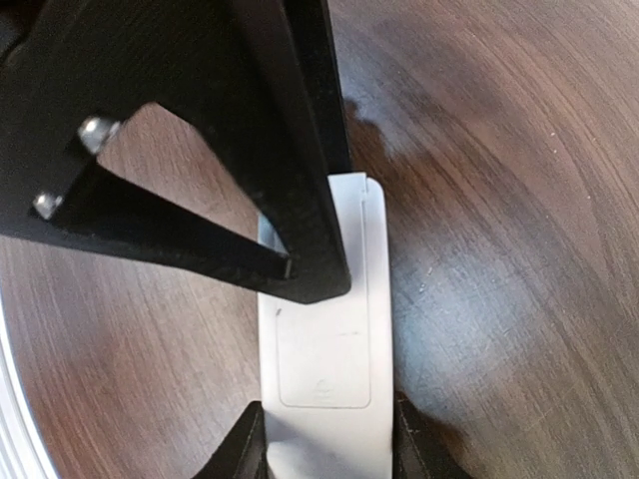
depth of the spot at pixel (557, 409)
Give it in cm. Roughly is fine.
8 cm
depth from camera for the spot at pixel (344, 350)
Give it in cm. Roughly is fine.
8 cm
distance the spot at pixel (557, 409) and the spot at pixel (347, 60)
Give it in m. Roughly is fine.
0.15 m
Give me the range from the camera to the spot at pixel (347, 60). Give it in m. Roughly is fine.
0.12 m
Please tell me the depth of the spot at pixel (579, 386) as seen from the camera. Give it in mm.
84 mm
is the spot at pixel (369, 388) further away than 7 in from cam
nope
